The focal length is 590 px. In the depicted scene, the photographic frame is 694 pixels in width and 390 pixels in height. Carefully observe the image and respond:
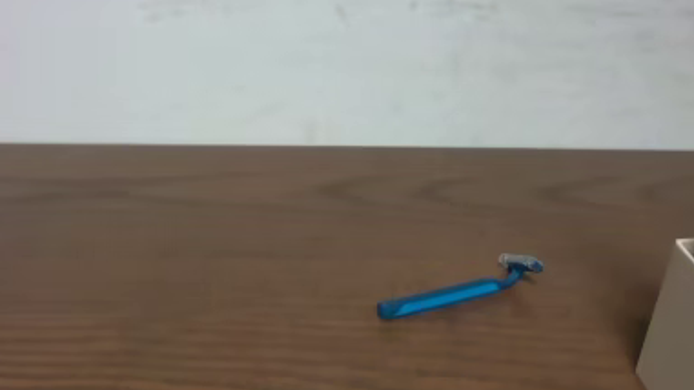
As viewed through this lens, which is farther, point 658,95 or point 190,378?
point 658,95

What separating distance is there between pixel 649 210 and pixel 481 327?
9.03 inches

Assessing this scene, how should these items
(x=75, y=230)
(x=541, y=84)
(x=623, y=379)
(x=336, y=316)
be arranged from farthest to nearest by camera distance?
(x=541, y=84) > (x=75, y=230) > (x=336, y=316) > (x=623, y=379)

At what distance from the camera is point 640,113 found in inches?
22.90

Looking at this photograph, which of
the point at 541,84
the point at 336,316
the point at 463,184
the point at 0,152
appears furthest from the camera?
the point at 0,152

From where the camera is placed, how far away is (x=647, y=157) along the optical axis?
58.5cm

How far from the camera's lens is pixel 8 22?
587 mm

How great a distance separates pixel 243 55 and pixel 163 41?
7.3 centimetres

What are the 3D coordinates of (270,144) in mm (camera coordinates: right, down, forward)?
(-75, -50, 626)

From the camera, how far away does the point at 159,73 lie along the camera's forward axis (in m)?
0.599

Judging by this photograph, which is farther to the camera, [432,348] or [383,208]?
[383,208]

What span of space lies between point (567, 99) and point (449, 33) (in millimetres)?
138

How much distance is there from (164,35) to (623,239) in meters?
0.446

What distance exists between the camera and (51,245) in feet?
1.533

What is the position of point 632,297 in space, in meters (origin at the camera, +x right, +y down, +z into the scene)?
(0.198, 0.071, 0.384)

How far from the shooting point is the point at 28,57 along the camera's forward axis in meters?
0.600

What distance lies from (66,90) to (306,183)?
25.6cm

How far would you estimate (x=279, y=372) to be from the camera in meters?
0.337

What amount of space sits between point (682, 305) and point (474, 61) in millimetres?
358

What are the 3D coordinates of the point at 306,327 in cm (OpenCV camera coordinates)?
(-2.4, 8.3, 37.2)

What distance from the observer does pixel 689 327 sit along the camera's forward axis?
10.14 inches

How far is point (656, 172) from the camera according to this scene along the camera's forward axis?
0.554m

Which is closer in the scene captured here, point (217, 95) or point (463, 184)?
point (463, 184)
